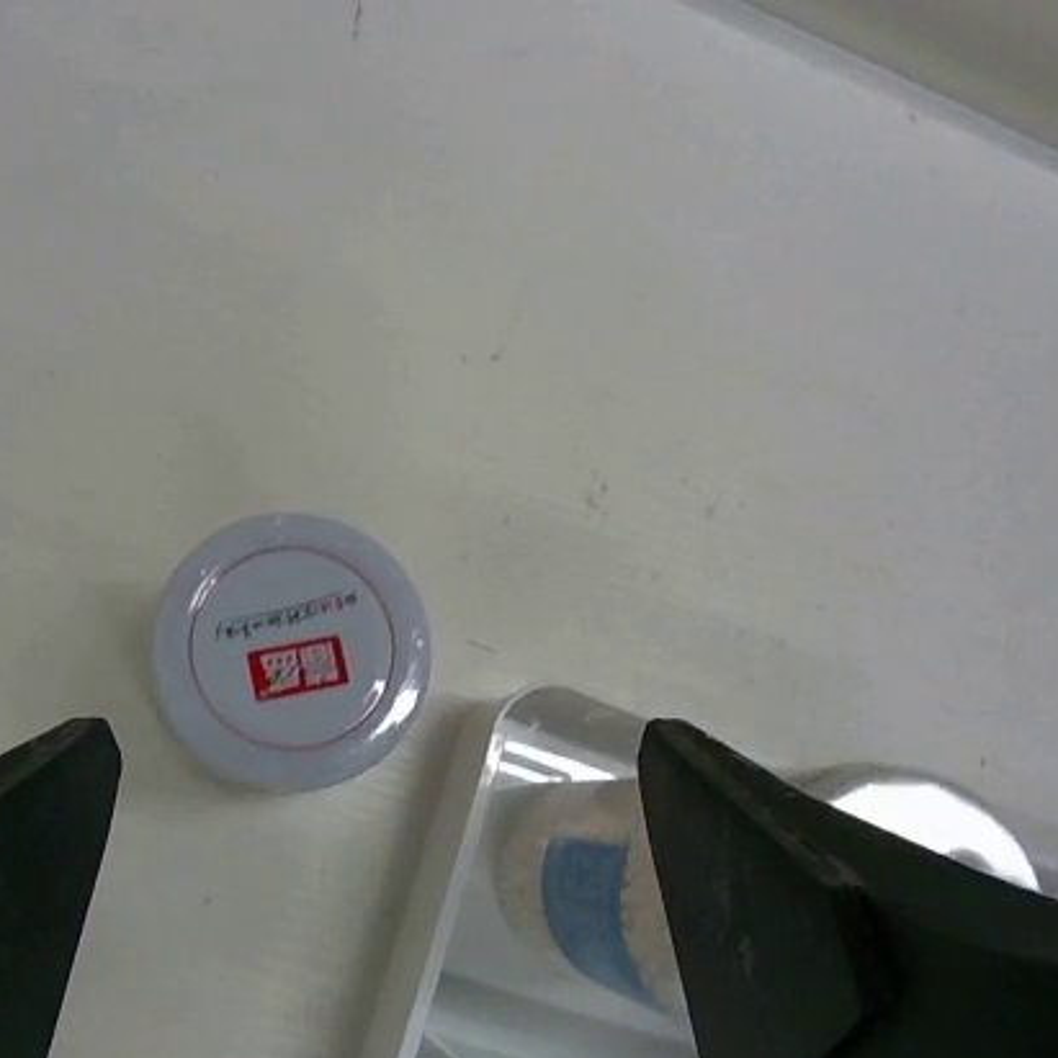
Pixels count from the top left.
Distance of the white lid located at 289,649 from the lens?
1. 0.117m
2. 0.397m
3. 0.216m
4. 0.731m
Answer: 3
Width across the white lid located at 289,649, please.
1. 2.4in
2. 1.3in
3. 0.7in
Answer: 1
